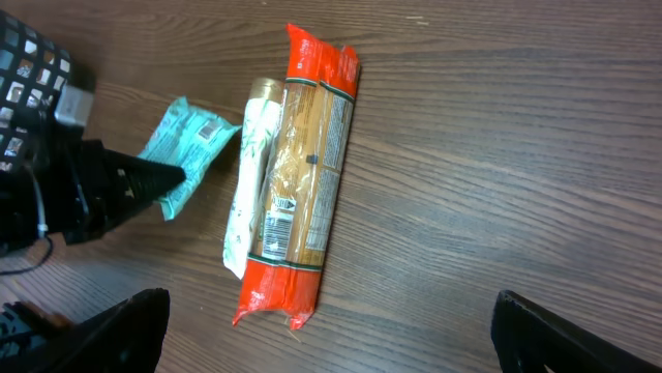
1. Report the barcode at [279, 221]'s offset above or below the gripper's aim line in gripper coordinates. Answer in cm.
down: 9.4 cm
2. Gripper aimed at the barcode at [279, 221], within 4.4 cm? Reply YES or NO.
NO
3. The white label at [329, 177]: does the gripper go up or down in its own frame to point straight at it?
down
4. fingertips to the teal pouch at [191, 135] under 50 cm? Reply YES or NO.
YES
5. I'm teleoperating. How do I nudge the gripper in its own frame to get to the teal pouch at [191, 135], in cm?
left: 15.8 cm, then down: 3.6 cm, then forward: 30.0 cm
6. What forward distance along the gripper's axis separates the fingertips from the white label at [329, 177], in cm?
24.7 cm
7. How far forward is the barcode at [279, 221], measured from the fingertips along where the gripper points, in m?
0.206 m
